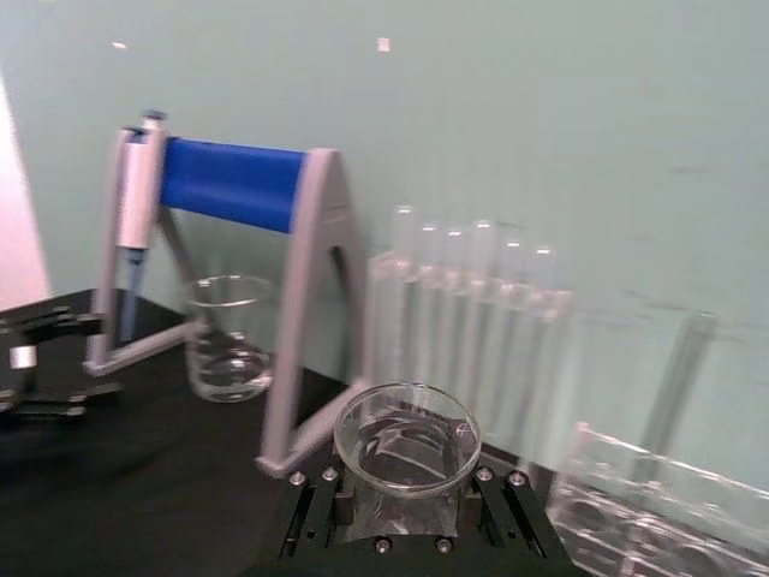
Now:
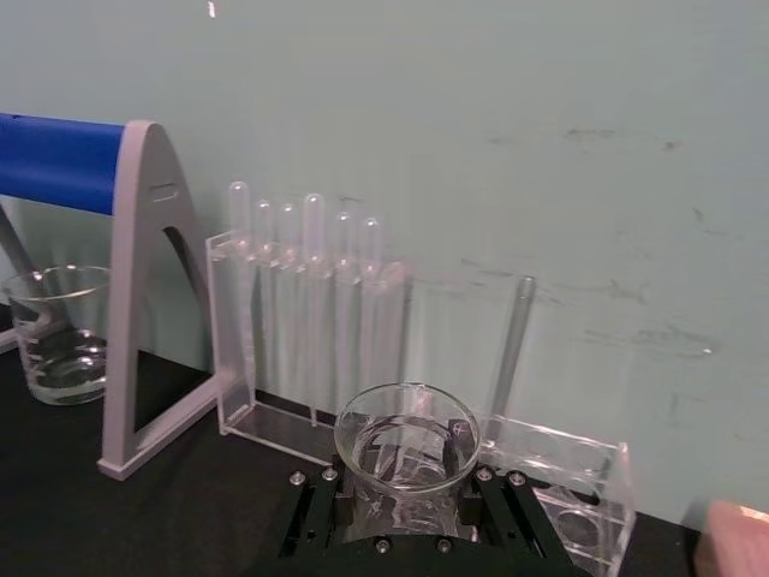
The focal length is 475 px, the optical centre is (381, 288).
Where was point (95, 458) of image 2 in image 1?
[253, 456]
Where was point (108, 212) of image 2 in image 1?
[285, 230]
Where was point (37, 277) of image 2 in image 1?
[203, 284]
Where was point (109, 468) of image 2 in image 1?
[269, 466]
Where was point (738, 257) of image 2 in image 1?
out of view
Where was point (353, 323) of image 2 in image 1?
[501, 347]
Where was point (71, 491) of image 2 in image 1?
[237, 483]
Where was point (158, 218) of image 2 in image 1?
[327, 237]
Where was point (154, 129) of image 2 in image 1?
[333, 155]
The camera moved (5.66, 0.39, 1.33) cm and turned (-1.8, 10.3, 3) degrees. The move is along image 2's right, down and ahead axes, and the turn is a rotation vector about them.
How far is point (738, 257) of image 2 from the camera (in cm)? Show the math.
In image 1: out of view, so can't triangulate
Estimated depth ≈ 29.3 cm
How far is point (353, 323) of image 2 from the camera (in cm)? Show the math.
In image 1: (501, 347)
Lens distortion: small
Corrected for the turn = (501, 347) rotated by (1.8, -10.3, -3) degrees = (415, 326)
Disparity in x = 415 - 353 = 62 px
Pixels from centre = 415 - 381 = 34 px
Depth = (focal length × move right - pixels from centre × move ahead) / disparity = (475 × 5.66 - 34 × 1.33) / 62 = (2688.5 - 45.22) / 62 = 2643.28 / 62 = 42.6 cm
